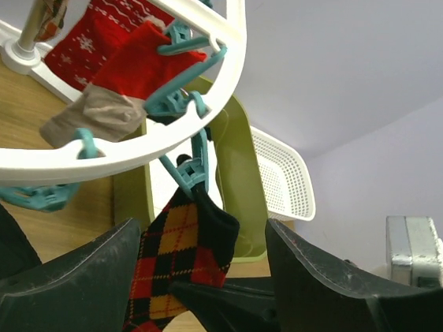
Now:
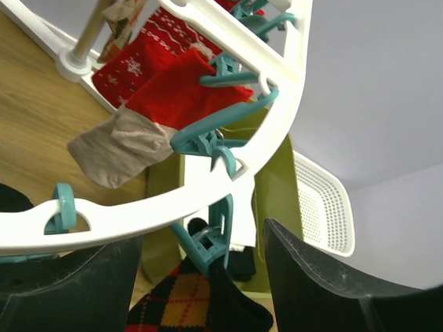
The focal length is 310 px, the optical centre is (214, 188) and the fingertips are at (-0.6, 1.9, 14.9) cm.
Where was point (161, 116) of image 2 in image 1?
[127, 88]
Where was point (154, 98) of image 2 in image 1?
[119, 72]
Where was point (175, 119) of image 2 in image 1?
[140, 90]
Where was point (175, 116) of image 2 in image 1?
[140, 87]
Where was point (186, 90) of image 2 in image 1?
[146, 61]
